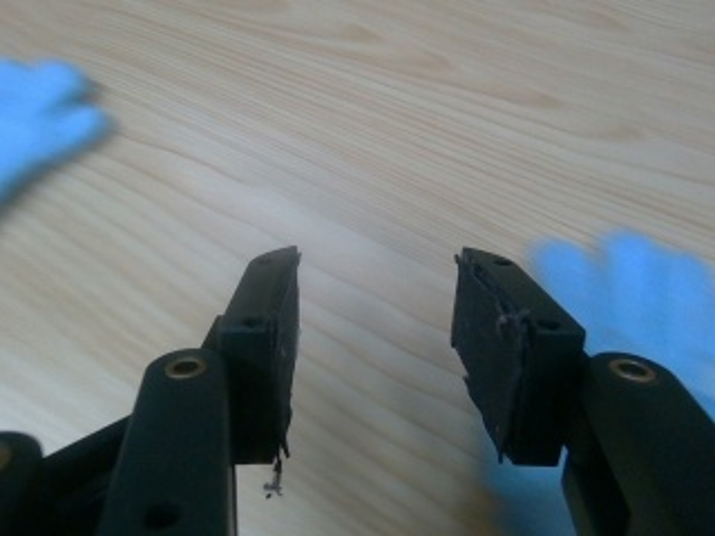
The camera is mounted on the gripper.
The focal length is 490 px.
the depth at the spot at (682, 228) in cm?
17.7 cm
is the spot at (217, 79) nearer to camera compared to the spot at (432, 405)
no
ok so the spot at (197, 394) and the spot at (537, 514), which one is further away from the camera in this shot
the spot at (537, 514)
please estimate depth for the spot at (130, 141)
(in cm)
19.5 cm
